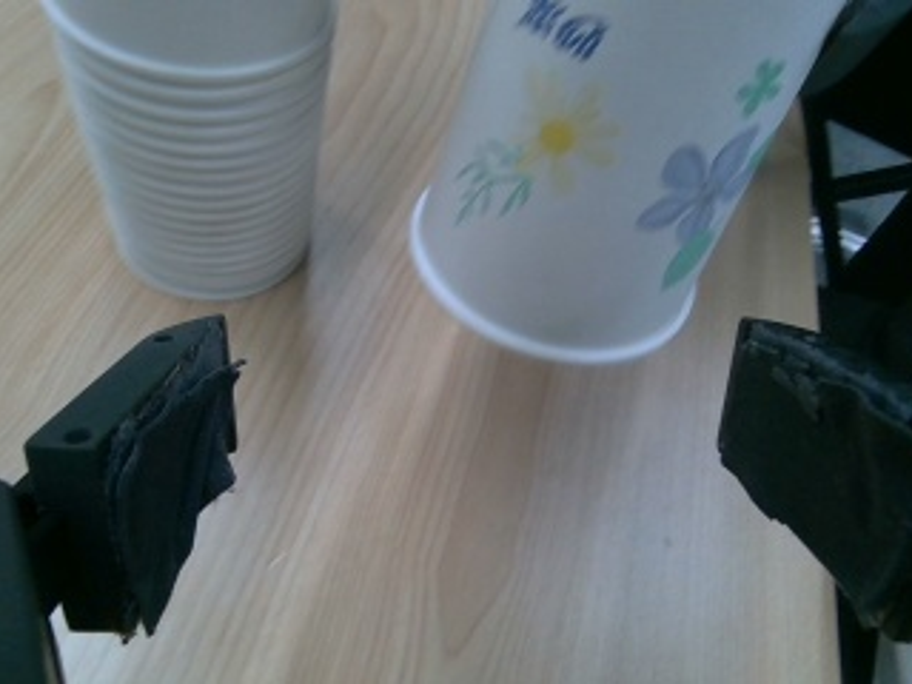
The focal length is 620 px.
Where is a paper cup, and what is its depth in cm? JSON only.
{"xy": [628, 95], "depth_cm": 9.3}
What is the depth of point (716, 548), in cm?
21.3
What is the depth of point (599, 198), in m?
0.104
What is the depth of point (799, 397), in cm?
7.0
